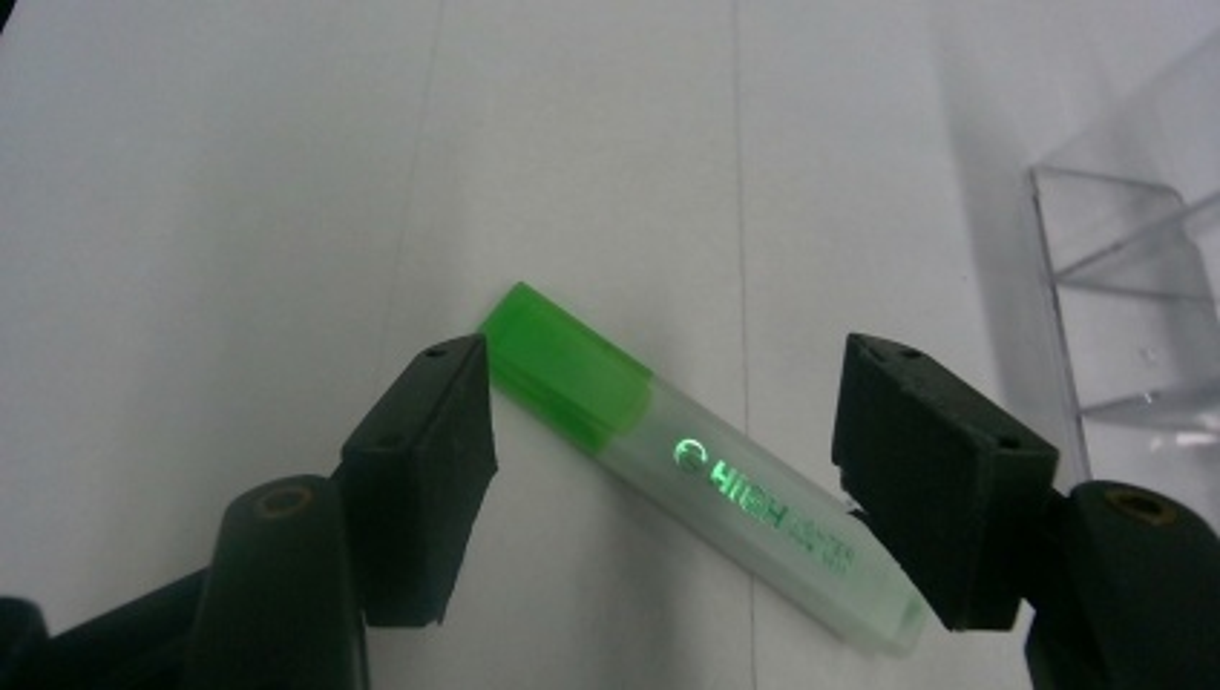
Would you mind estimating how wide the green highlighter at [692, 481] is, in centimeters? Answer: Approx. 2.3 cm.
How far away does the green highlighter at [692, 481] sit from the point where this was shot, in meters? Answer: Approx. 0.140 m.
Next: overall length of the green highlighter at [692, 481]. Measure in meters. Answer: Approx. 0.118 m.
